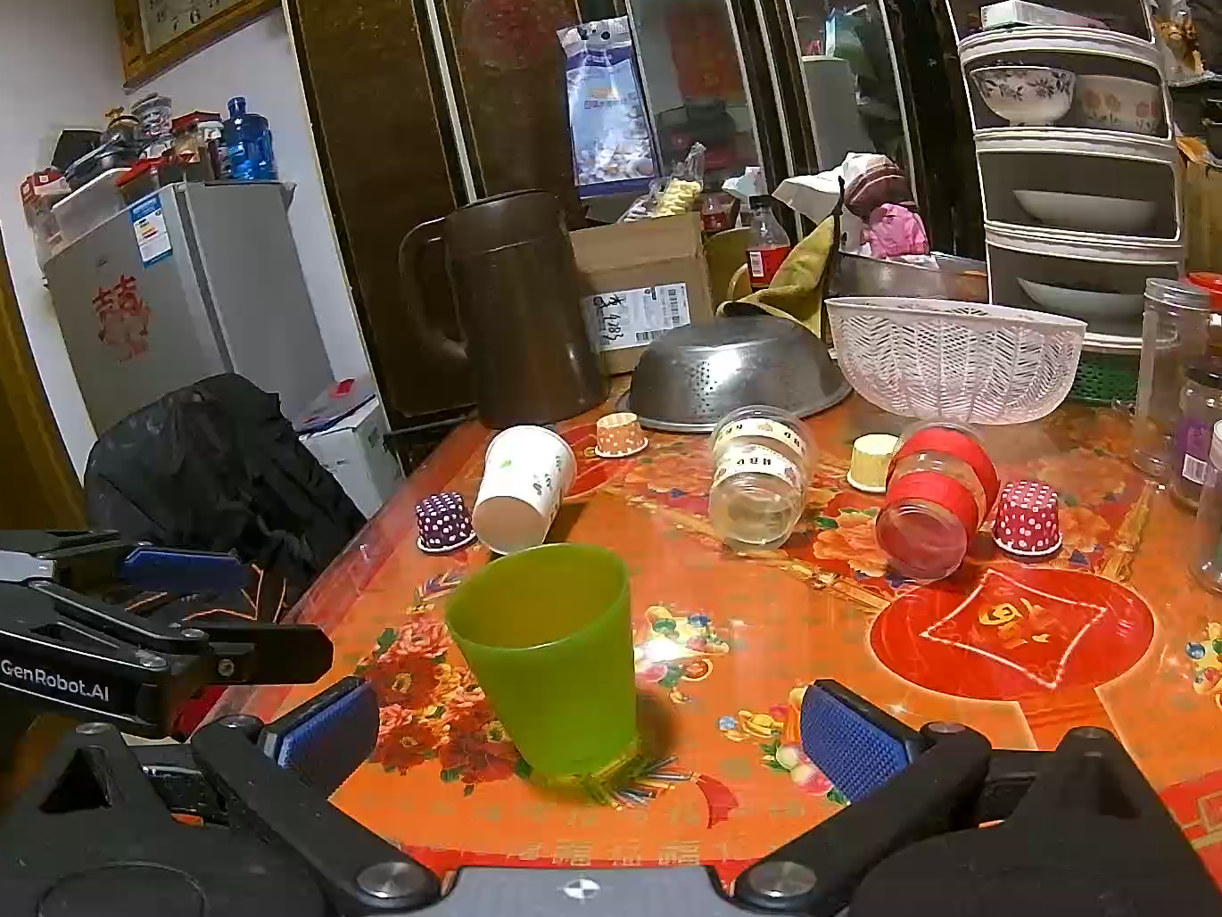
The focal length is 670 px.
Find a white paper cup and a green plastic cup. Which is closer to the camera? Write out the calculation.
White paper cup: at (527, 480), depth ~ 45.6 cm
Green plastic cup: at (537, 624), depth ~ 29.2 cm
Compare the depths: 29.2 < 45.6
Answer: green plastic cup
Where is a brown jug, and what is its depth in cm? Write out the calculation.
Position in the image: (527, 347)
Edge pixels: (420, 334), (580, 295)
Span in pixels = sqrt((580 - 420)**2 + (334 - 295)**2) = 165 px
True span ~ 18.9 cm
Depth = focal length * true span / span in pixels = 670 * 18.9 / 165 = 76.7 cm
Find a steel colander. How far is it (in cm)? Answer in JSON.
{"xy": [696, 375], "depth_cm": 63.5}
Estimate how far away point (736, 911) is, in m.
0.05
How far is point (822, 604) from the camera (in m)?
0.36
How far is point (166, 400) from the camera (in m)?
1.12
